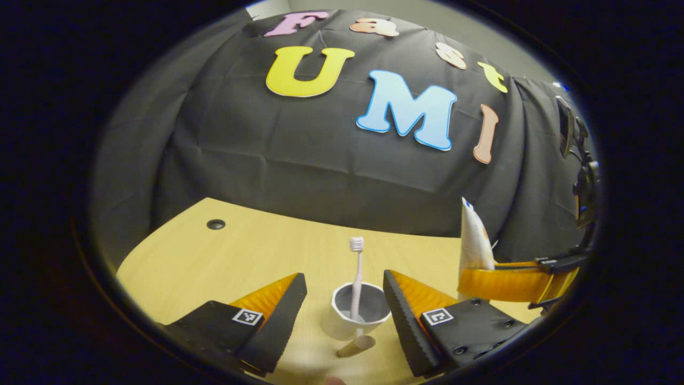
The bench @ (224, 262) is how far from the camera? Looks like 280 millimeters.
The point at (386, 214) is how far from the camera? Looks like 649 millimeters.
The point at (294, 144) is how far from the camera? Looks like 539 millimeters.
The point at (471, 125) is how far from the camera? Looks like 515 millimeters.
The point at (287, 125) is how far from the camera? Looks like 513 millimeters.
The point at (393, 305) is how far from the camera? Looks like 95 millimeters.
